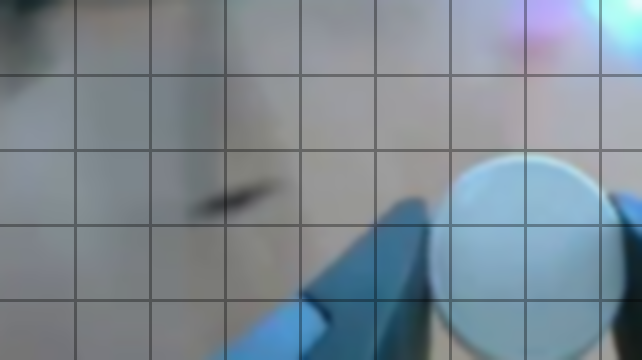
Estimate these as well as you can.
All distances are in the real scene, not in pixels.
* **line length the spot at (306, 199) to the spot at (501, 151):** 8.0 cm.
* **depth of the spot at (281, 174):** 26.4 cm.
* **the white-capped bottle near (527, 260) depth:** 8.9 cm.
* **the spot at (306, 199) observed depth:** 25.8 cm.
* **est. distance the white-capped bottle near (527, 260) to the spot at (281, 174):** 18.0 cm.
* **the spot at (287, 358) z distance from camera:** 6.5 cm.
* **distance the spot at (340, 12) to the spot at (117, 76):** 21.6 cm.
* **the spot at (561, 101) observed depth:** 30.6 cm.
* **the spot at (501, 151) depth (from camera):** 28.2 cm.
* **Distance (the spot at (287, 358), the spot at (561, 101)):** 26.8 cm.
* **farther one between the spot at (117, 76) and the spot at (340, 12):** The spot at (117, 76).
